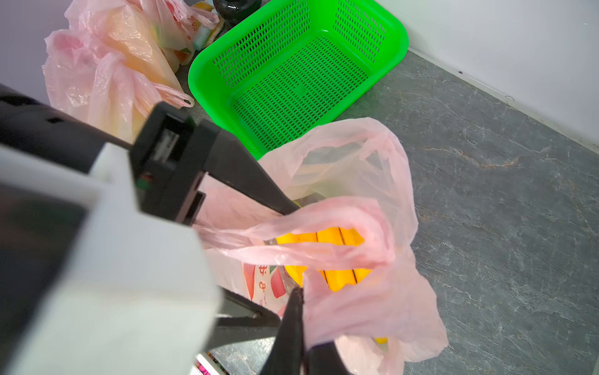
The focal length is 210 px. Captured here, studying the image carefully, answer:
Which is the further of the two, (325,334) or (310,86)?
(310,86)

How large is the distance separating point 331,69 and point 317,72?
34 millimetres

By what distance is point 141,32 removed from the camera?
1.168 feet

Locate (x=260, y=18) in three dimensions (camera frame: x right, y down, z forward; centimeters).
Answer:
(-8.0, -29.7, 40.9)

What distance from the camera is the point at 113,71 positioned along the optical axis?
0.33 metres

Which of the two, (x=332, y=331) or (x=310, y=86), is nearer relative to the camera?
(x=332, y=331)

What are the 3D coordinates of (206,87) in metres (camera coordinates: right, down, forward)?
(-0.182, -0.171, 0.403)

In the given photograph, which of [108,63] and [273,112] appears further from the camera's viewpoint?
[273,112]

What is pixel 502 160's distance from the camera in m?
0.41

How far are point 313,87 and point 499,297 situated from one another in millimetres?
500

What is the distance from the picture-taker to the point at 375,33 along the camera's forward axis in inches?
16.61

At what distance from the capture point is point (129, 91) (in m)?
0.34

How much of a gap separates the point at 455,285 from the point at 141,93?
617 mm

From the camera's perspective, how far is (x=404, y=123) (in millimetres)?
440

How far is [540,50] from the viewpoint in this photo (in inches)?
14.40

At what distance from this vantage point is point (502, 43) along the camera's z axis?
390 millimetres

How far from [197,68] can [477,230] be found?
1.905 ft
